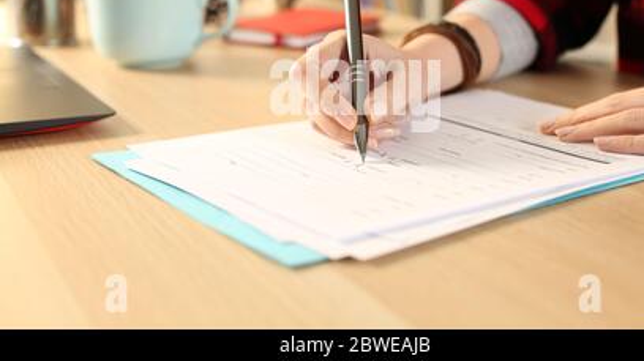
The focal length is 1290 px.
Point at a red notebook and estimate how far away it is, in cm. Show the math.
Location: (295, 27)
Edges: (228, 35), (378, 19)
Apparent size = sqrt((378 - 228)**2 + (35 - 19)**2) = 151 px
Actual size ~ 14.5 cm
Distance from the camera = focal length * actual size / apparent size = 1290 * 14.5 / 151 = 123.9 cm
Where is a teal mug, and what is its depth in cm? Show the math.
Location: (152, 14)
Edges: (87, 16), (235, 14)
Apparent size = sqrt((235 - 87)**2 + (16 - 14)**2) = 148 px
Actual size ~ 12.5 cm
Distance from the camera = focal length * actual size / apparent size = 1290 * 12.5 / 148 = 109.0 cm
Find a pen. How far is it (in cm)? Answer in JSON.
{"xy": [355, 57], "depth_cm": 83.4}
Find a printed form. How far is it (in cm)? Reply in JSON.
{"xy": [393, 175], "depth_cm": 78.2}
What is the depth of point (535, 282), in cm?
66.2
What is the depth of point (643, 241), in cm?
70.4
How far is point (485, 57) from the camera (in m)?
1.02
